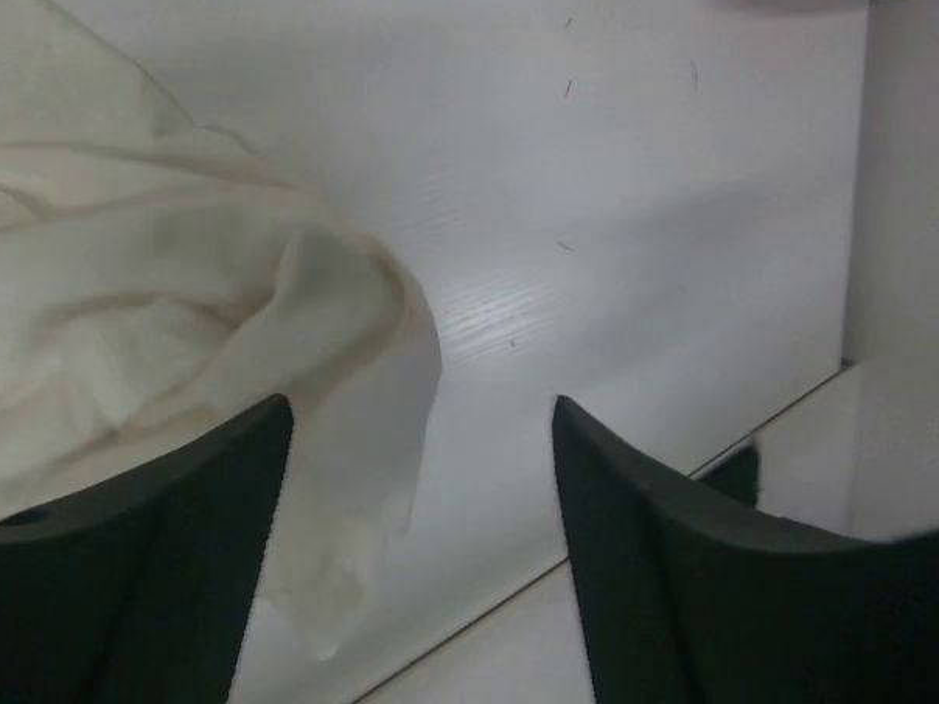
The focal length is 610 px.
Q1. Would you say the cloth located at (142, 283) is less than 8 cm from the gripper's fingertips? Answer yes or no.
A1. No.

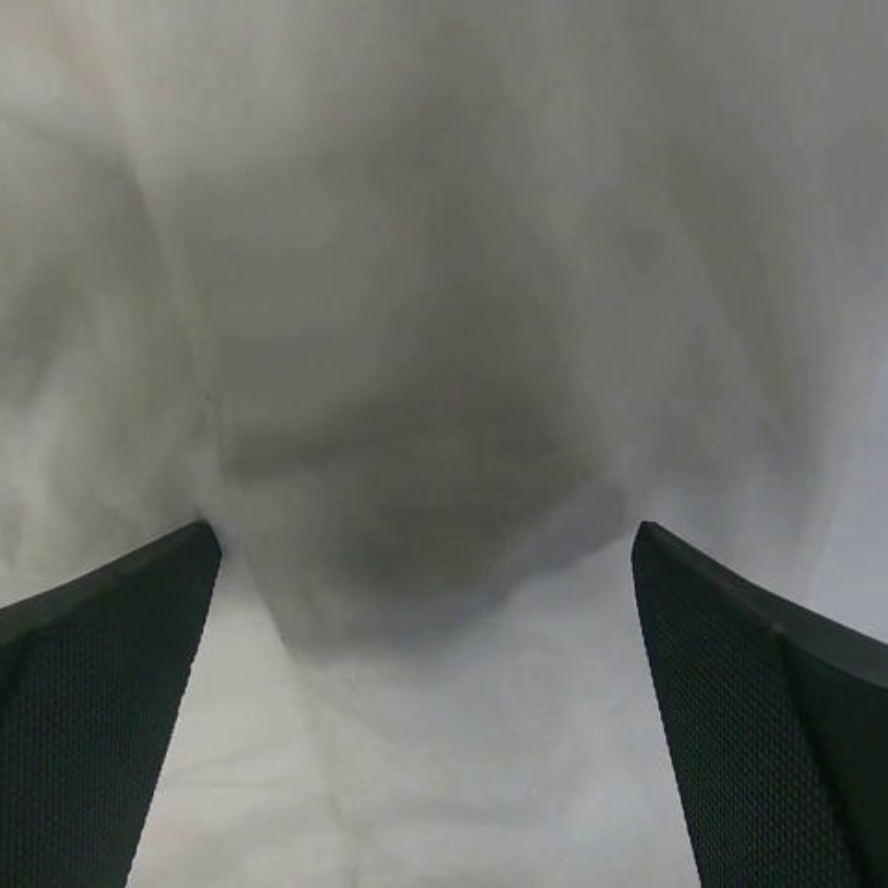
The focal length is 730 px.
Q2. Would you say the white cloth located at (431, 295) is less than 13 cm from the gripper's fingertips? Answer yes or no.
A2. Yes.

